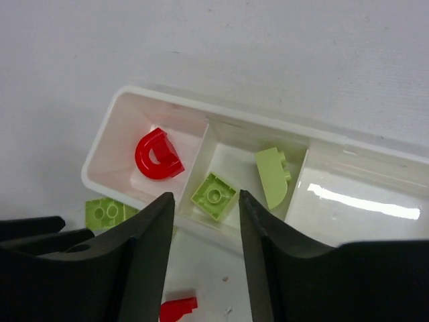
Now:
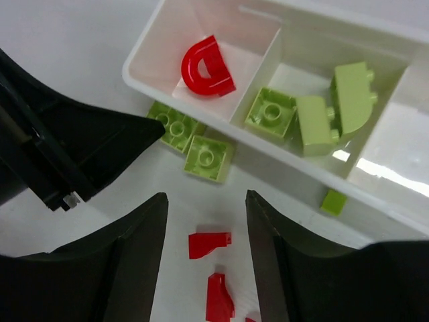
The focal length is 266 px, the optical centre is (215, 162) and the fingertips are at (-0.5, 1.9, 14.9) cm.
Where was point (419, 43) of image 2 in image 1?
[309, 137]
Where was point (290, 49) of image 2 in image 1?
[222, 134]
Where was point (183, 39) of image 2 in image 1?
[134, 132]
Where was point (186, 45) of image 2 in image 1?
[137, 137]
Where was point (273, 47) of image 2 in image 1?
[205, 138]
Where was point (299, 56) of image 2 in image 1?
[230, 138]
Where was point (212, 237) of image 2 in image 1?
[180, 303]
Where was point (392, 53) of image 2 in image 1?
[293, 141]
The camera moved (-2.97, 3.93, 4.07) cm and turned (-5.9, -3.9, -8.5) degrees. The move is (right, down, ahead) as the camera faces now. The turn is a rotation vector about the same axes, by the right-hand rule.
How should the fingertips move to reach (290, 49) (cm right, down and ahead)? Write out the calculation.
Same point in image 1: (222, 134)
Lens distortion: small
Corrected for the turn = (222, 134) rotated by (5.9, 3.9, 8.5) degrees = (247, 109)
Parallax in y = 109 - 49 = 60 px
Pixels from centre = 109 - 162 = -53 px
Depth = (focal length × move down - pixels from centre × move ahead) / parallax = (266 × 3.93 - (-53) × 4.07) / 60 = (1045.38 - (-215.71)) / 60 = 1261.09 / 60 = 21.0 cm
Right of the camera = (x - centre x) × depth / focal length = (290 - 215) × 21.0 / 266 = 5.9 cm
Down from the camera = (y - centre y) × depth / focal length = (49 - 162) × 21.0 / 266 = -8.9 cm
Offset = (right, down, depth) - fingertips = (5.9, -8.9, 21.0) - (-0.5, 1.9, 14.9) = (6.4, -10.8, 6.1) cm
Between the fingers? no
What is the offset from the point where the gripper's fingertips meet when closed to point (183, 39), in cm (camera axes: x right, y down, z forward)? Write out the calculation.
Same point in image 1: (134, 132)
Lens distortion: small
Corrected for the turn = (134, 132) rotated by (5.9, 3.9, 8.5) degrees = (159, 94)
Parallax in y = 94 - 39 = 55 px
Pixels from centre = 94 - 162 = -68 px
Depth = (focal length × move down - pixels from centre × move ahead) / parallax = (266 × 3.93 - (-68) × 4.07) / 55 = (1045.38 - (-276.76)) / 55 = 1322.14 / 55 = 24.0 cm
Right of the camera = (x - centre x) × depth / focal length = (183 - 215) × 24.0 / 266 = -2.9 cm
Down from the camera = (y - centre y) × depth / focal length = (39 - 162) × 24.0 / 266 = -11.1 cm
Offset = (right, down, depth) - fingertips = (-2.9, -11.1, 24.0) - (-0.5, 1.9, 14.9) = (-2.4, -13.0, 9.1) cm
Between the fingers? no
